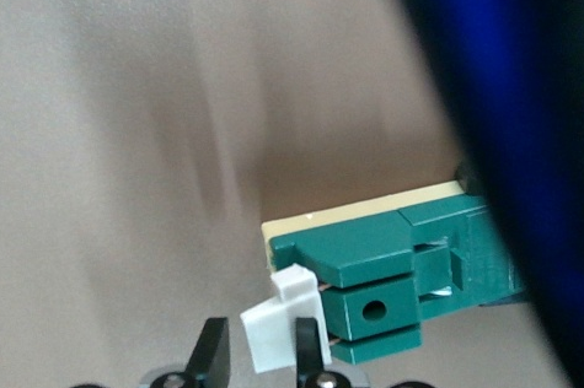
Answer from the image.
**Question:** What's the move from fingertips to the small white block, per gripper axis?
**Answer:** Looks like 0.4 cm to the right, 1.1 cm up and 0.6 cm back.

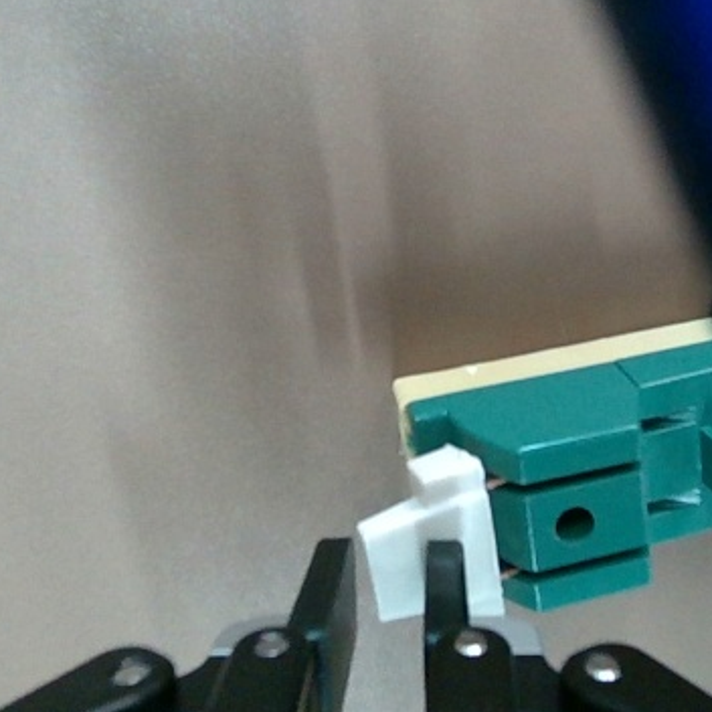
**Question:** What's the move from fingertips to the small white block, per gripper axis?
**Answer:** Looks like 1.3 cm to the right, 1.9 cm up and 0.4 cm back.

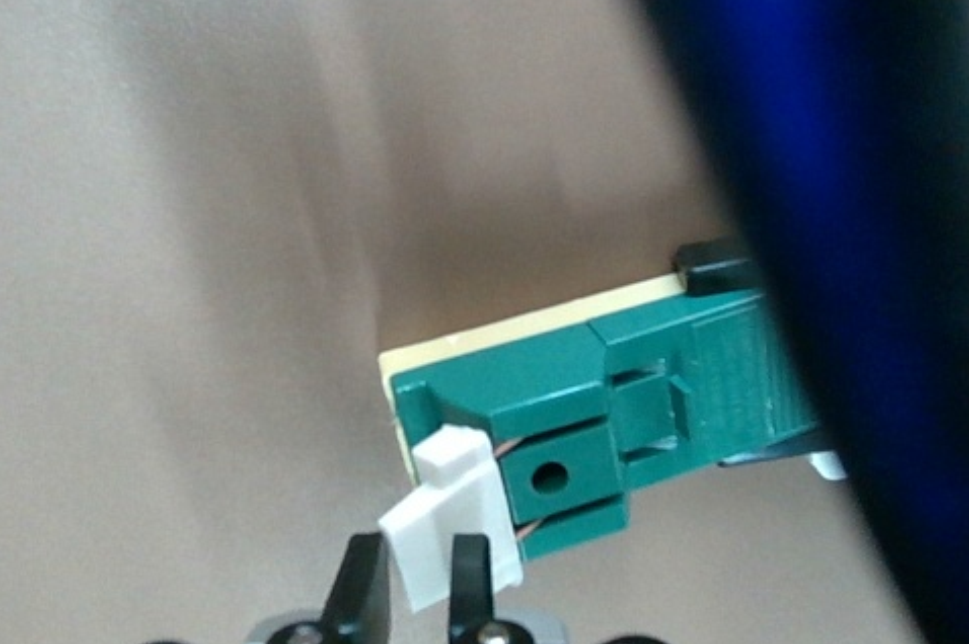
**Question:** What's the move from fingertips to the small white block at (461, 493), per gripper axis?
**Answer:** Looks like 0.8 cm to the right, 2.1 cm up and 0.1 cm back.

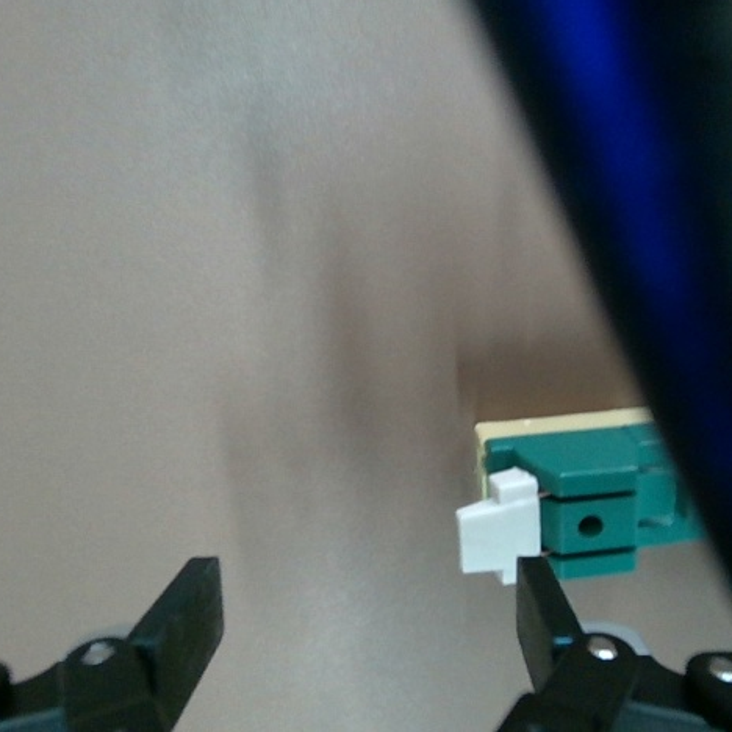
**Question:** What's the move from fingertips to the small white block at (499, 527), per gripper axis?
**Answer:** Looks like 4.1 cm to the right, 0.1 cm up and 3.3 cm forward.

